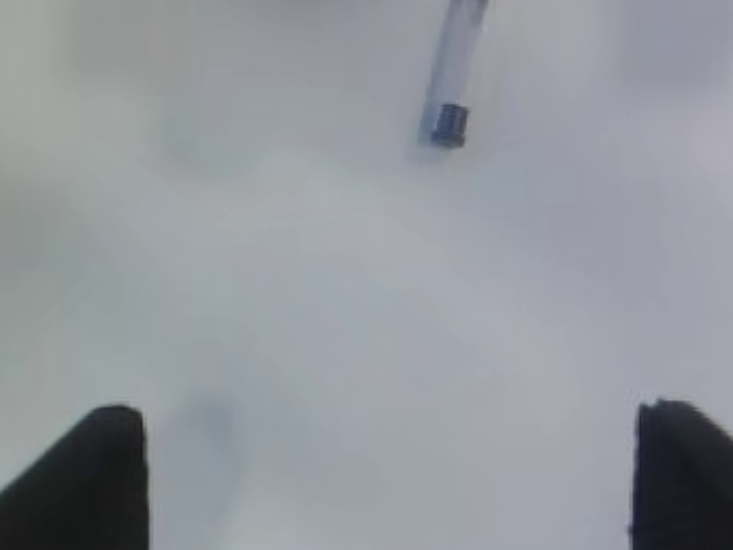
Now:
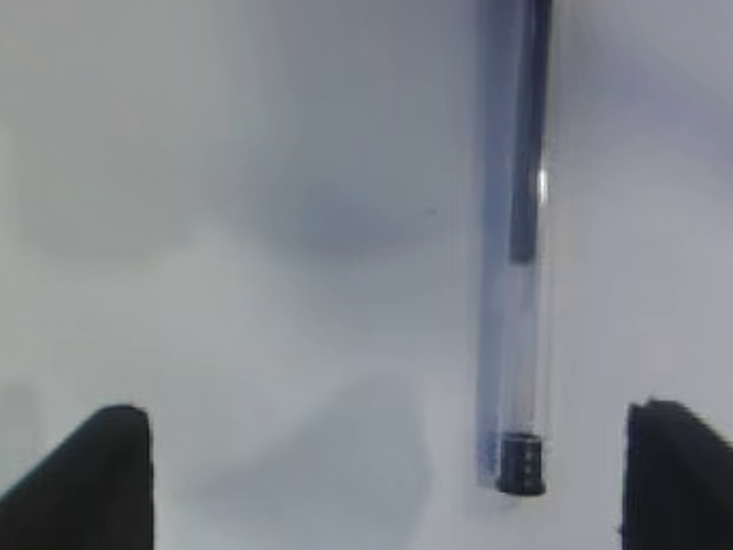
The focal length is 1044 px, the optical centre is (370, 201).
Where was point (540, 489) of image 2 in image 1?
[461, 141]
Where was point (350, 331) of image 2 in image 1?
[353, 19]
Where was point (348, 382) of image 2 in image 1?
[344, 52]
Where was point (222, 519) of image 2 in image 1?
[240, 125]
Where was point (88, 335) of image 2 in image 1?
out of view
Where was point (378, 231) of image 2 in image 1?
out of view
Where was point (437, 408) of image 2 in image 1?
[402, 80]
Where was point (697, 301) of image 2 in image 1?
[592, 42]
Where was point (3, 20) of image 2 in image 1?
out of view
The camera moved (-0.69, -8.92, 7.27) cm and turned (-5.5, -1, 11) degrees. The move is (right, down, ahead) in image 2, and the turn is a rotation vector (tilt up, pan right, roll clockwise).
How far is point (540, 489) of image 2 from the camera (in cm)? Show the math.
Match in image 1: (461, 141)
Lens distortion: small
With the camera's turn undone = (461, 141) rotated by (5.5, 1, -11) degrees = (457, 22)
Shift in y = 22 - 489 = -467 px
Pixels from centre = 22 - 201 = -179 px
Depth = (focal length × move down - pixels from centre × move ahead) / shift = (1044 × (-8.92) - (-179) × 7.27) / (-467) = (-9312.48 - (-1301.33)) / (-467) = -8011.15 / (-467) = 17.2 cm
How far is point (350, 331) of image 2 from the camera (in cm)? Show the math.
Match in image 1: (353, 19)
Lens distortion: small
With the camera's turn undone = (353, 19) rotated by (5.5, 1, -11) degrees = (326, -81)
Shift in y = -81 - 331 = -412 px
Pixels from centre = -81 - 201 = -282 px
Depth = (focal length × move down - pixels from centre × move ahead) / shift = (1044 × (-8.92) - (-282) × 7.27) / (-412) = (-9312.48 - (-2050.14)) / (-412) = -7262.34 / (-412) = 17.6 cm
